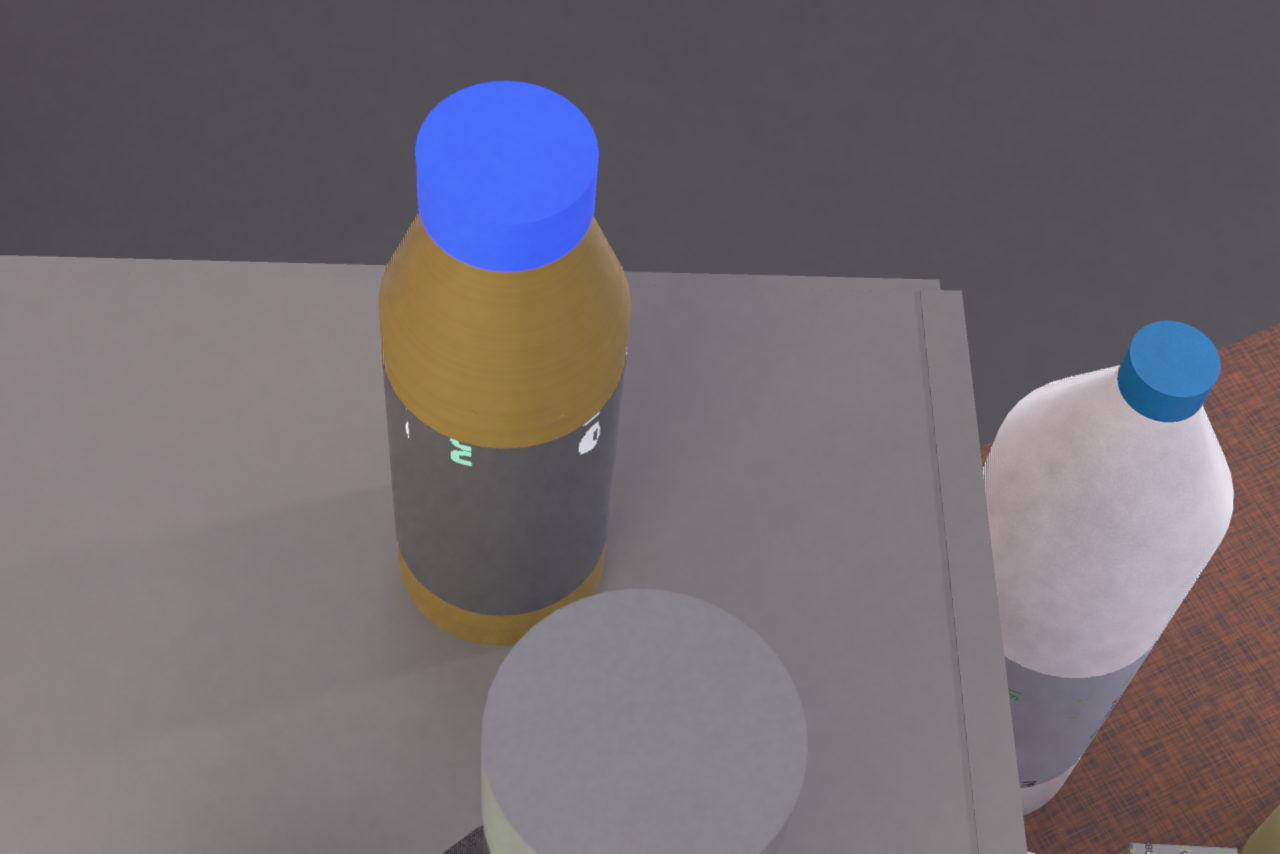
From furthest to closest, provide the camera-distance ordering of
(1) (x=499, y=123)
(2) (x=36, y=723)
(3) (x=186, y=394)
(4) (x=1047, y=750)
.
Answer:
(4) (x=1047, y=750)
(3) (x=186, y=394)
(2) (x=36, y=723)
(1) (x=499, y=123)

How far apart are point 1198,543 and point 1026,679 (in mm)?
104

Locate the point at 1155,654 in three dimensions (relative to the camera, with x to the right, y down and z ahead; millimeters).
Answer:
(243, 107, 963)

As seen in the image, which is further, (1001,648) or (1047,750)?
(1047,750)

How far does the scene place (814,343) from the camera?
19.33 inches

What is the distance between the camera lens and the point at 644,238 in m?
1.824

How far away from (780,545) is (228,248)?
1396 mm

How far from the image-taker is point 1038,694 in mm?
798

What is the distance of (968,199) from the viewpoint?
1.871 m

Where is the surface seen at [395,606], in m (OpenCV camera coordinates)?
(-0.054, 0.039, 0.448)

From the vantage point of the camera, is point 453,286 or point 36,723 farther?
point 36,723

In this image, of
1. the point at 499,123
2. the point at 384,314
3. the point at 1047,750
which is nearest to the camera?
the point at 499,123

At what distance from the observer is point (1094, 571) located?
28.12 inches

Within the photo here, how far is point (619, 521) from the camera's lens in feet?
1.516

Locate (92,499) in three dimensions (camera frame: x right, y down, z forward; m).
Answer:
(-0.122, 0.016, 0.456)

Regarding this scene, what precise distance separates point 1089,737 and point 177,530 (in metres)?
0.510

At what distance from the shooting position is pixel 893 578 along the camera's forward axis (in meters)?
0.459

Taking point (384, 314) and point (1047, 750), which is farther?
point (1047, 750)

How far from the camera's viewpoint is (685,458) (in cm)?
47.2

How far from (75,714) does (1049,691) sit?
46.0cm

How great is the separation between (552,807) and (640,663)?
0.016 metres

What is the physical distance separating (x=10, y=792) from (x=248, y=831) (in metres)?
0.050

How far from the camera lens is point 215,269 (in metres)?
0.491
